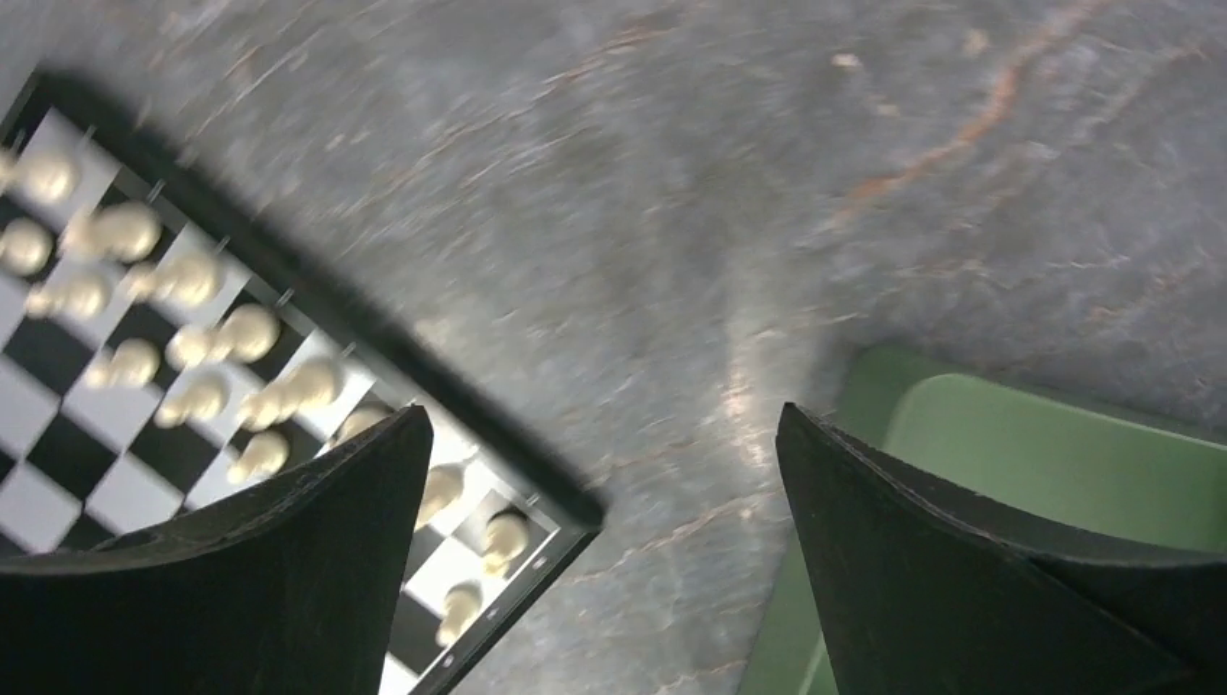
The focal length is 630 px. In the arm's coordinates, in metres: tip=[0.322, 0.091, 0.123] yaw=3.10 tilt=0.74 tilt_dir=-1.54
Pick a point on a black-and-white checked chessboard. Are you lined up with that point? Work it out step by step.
Black-and-white checked chessboard: at (104, 474)
Going straight down, the gripper lands at: (622, 352)
Error right in the image ≈ -0.218 m
Error up in the image ≈ -0.050 m
Image right, in the arm's axes = (cos(yaw), sin(yaw)) = (cos(3.10), sin(3.10)) = (-0.999, 0.042)
Image up, in the arm's axes = (-sin(yaw), cos(yaw)) = (-0.042, -0.999)
Move = error right · image right + error up · image up = -0.218 · (-0.999, 0.042) + (-0.050) · (-0.042, -0.999) = (0.220, 0.041) m
Target = tip + move = (0.322, 0.091) + (0.220, 0.041) = (0.542, 0.132) m
Length of the move = √(0.220² + 0.041²) = 0.224 m
Lined up (within 0.02 m)? 0.224 ≥ 0.02, so no
